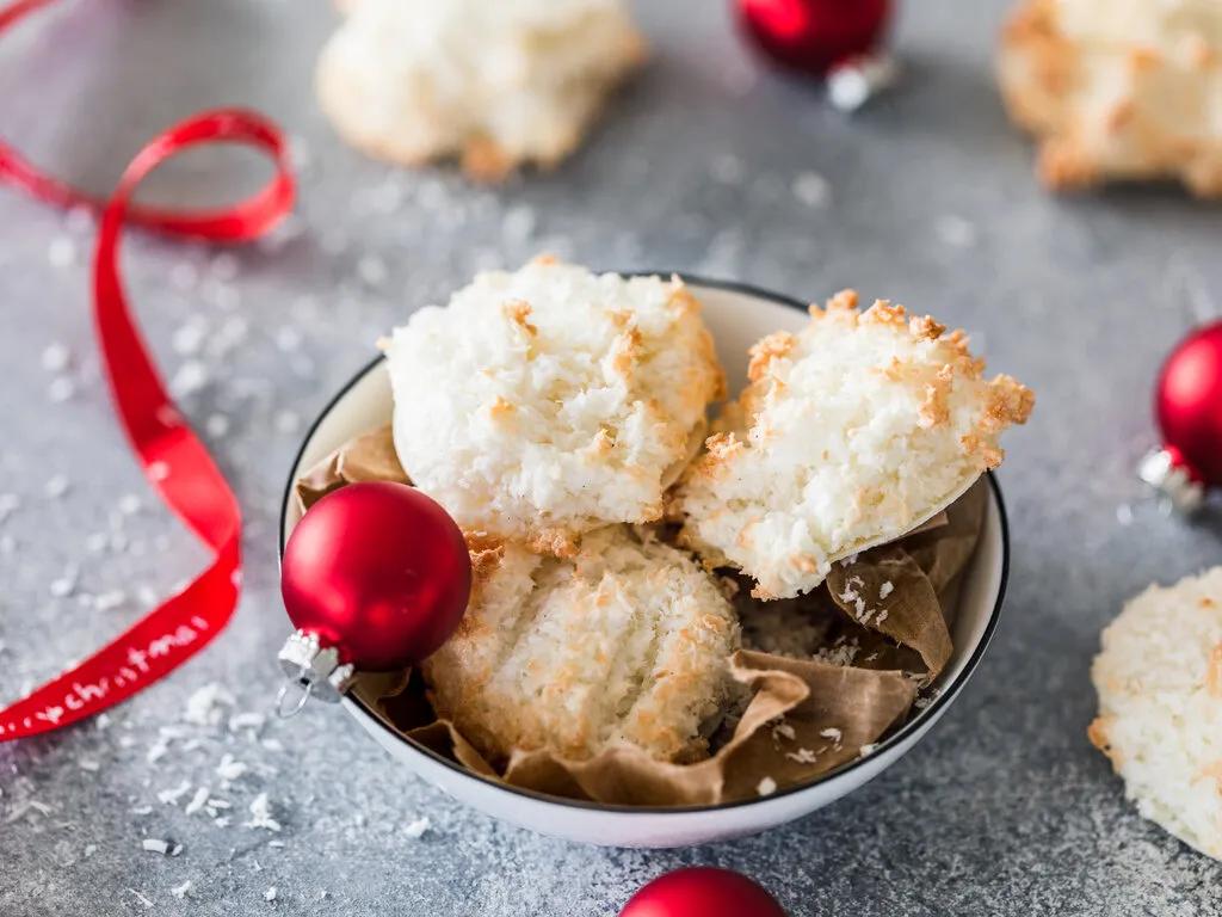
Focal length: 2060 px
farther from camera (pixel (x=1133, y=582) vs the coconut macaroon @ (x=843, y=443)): Pixel (x=1133, y=582)
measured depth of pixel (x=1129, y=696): 371 mm
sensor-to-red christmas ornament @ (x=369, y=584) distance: 325 mm
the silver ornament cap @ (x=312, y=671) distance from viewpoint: 325 mm
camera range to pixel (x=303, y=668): 325 mm
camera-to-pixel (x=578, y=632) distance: 336 mm
